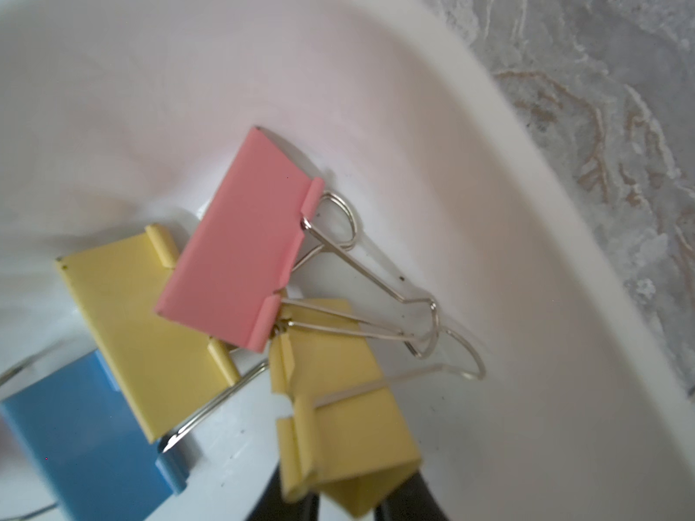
Query: How much farther off is the spot at pixel 627,177 than the spot at pixel 249,159? Reply in plain English.
Result: Depth difference is 3.6 cm.
Query: Camera-to-spot at pixel 688,78 range? Reply in plain English.
Result: 11.8 cm.
Query: Tell me the distance between the spot at pixel 249,159 and the spot at pixel 254,367. Reply in plain English.
Result: Roughly 6.5 cm.
Query: How far away from the viewer does the spot at pixel 254,367 sit? Reply in plain English.
Result: 10.3 cm or so.
Query: Check: the spot at pixel 675,152 nearer than 20 cm to camera? (yes/no)
Result: yes
Query: camera to the spot at pixel 164,222 distance pls
Reply in plain English.
Result: It's about 9.5 cm away.
Query: distance from camera to the spot at pixel 474,37? Reply in plain English.
Result: Approximately 10.8 cm.
